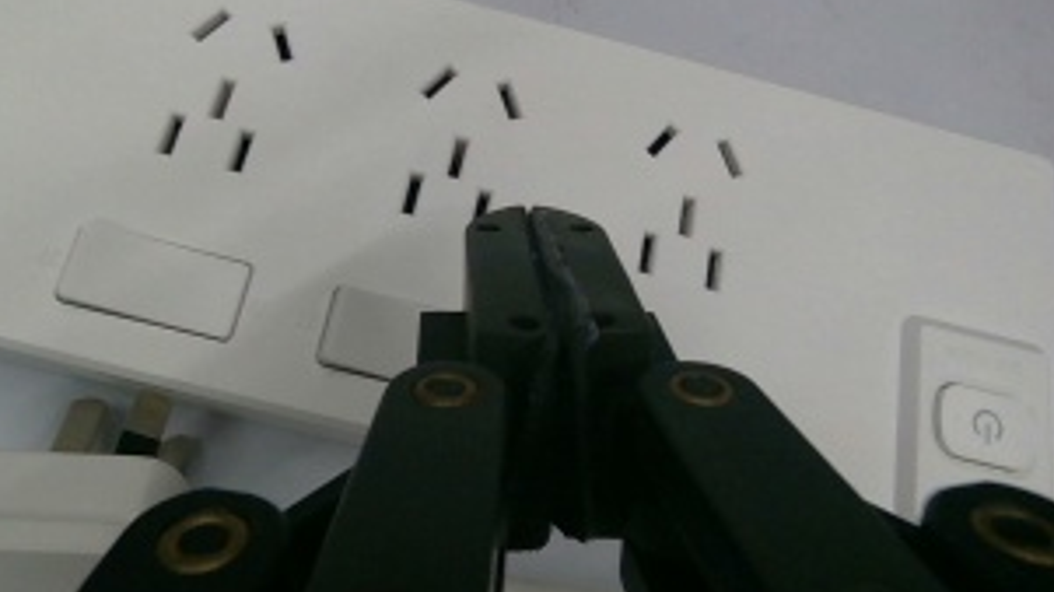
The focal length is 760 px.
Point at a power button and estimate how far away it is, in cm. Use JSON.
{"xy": [985, 422], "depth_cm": 13.5}
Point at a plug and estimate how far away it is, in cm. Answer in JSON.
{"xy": [29, 513], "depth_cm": 10.5}
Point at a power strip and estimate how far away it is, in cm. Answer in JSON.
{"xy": [232, 124], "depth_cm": 13.8}
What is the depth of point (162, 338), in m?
0.125
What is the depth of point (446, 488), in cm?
6.2
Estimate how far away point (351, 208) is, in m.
0.135
